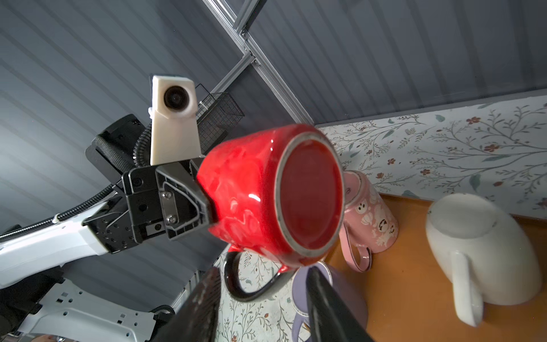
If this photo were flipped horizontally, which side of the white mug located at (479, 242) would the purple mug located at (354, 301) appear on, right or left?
right
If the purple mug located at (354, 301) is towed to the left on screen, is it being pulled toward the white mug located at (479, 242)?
no
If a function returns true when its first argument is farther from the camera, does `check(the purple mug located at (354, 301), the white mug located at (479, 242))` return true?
yes
